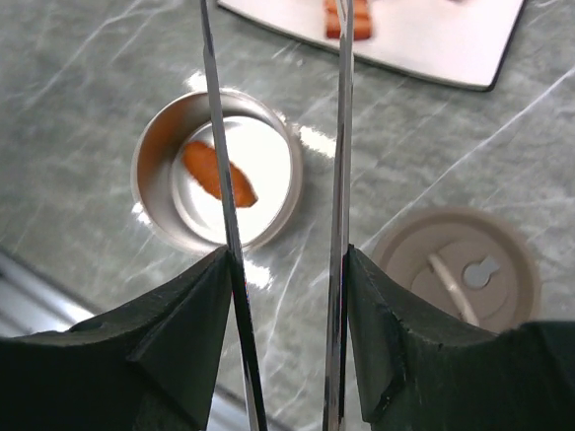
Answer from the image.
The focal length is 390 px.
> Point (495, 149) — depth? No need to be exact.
28 cm
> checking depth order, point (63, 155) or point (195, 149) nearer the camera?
point (195, 149)
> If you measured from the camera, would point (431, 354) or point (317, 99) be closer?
point (431, 354)
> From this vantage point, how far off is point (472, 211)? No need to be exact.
26 cm
